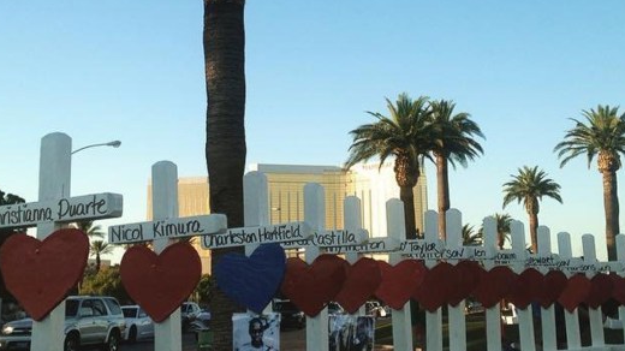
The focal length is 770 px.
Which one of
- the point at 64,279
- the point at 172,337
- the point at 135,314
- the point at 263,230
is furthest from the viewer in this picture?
the point at 135,314

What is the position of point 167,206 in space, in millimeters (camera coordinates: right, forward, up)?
(-1527, 8089, -324)

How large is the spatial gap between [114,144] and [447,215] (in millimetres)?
21285

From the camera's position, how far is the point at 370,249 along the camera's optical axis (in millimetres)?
11676

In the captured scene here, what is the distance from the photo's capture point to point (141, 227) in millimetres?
7953

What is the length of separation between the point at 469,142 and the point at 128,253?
108 feet

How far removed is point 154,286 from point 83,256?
1.45 metres

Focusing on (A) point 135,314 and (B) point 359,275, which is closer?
(B) point 359,275

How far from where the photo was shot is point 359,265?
10.7 meters

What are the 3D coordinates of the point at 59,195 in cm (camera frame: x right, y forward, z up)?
(-221, 667, -17)

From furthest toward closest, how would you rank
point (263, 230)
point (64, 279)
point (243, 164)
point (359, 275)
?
1. point (243, 164)
2. point (359, 275)
3. point (263, 230)
4. point (64, 279)

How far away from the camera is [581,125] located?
149 ft

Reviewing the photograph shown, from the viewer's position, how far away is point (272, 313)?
8.80 meters

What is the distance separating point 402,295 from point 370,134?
27.4 m

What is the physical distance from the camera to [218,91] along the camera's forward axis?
1673cm

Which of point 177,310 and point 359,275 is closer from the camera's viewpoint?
point 177,310

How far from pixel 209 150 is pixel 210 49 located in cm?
223

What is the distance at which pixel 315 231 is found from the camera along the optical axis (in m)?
9.72

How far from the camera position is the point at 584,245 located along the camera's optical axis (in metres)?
18.8

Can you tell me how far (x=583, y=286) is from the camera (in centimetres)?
1713

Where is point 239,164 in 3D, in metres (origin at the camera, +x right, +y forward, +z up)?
(-1.57, 16.59, 0.24)

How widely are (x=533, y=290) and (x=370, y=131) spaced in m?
23.6

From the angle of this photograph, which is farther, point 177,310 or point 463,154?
point 463,154
